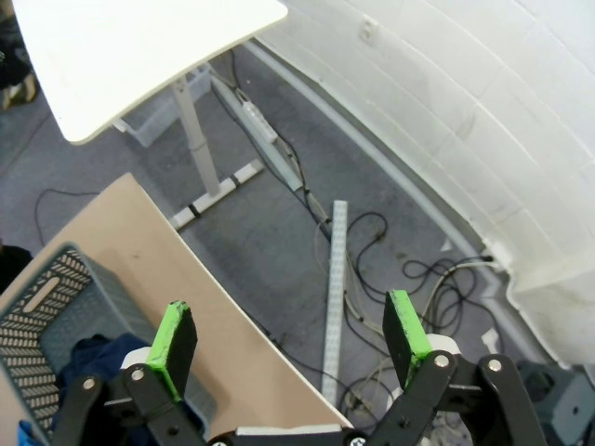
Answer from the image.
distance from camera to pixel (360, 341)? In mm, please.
1341 millimetres.
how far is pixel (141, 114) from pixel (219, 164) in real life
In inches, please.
18.7 inches.
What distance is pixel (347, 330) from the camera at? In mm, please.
1351 millimetres.
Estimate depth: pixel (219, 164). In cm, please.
154.6 centimetres.
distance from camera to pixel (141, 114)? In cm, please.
145.6 centimetres.
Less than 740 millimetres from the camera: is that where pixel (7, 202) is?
No.
